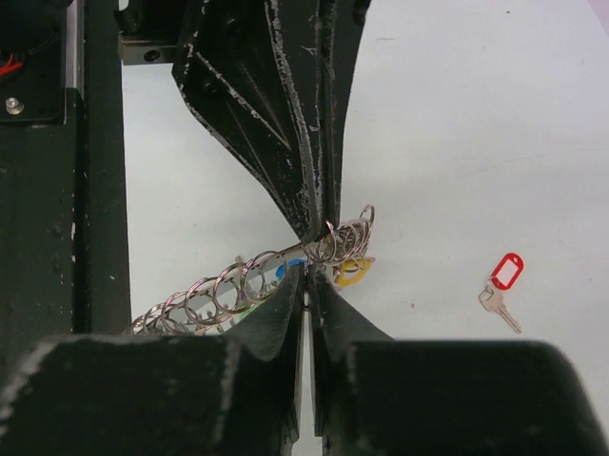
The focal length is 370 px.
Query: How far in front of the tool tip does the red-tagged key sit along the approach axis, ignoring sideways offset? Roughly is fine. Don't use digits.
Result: Twelve centimetres.
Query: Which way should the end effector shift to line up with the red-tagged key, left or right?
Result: Right.
